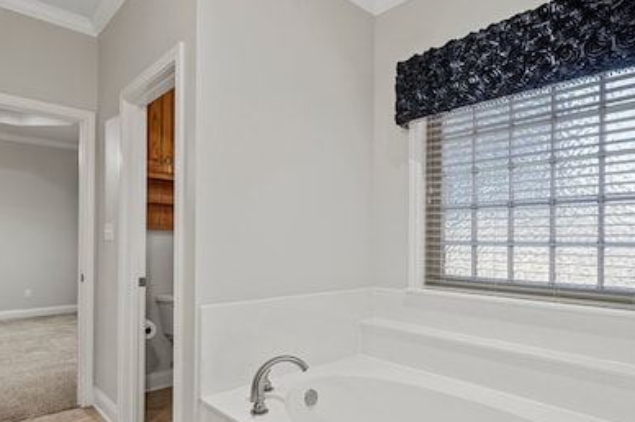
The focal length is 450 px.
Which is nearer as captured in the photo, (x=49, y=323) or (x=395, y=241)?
(x=395, y=241)

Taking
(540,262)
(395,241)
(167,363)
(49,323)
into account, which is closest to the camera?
(540,262)

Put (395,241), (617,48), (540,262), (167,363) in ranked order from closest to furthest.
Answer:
1. (617,48)
2. (540,262)
3. (395,241)
4. (167,363)

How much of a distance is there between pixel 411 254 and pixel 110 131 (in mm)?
1948

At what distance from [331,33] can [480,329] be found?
67.3 inches

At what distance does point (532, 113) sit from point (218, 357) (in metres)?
1.76

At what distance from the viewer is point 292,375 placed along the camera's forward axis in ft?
6.94

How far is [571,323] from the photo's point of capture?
1.76m

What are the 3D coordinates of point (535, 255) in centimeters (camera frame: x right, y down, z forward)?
(99, 21, 196)

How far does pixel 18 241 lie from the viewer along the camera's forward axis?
6.19 meters

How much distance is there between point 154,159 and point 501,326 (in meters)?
2.62

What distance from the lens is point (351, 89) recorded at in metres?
2.54

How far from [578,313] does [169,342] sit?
9.33 feet

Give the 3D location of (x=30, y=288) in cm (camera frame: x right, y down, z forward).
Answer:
(-391, 108, 624)

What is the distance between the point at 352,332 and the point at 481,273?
782 millimetres

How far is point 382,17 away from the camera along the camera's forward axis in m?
2.66

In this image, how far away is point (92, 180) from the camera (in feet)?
9.66

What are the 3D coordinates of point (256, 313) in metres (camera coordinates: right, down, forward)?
(-0.28, 0.47, 2.03)

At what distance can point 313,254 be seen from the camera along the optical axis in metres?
2.30

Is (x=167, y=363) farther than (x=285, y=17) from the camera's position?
Yes

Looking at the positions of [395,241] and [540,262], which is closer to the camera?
[540,262]

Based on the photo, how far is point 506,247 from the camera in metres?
2.07

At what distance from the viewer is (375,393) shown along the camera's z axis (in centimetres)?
208
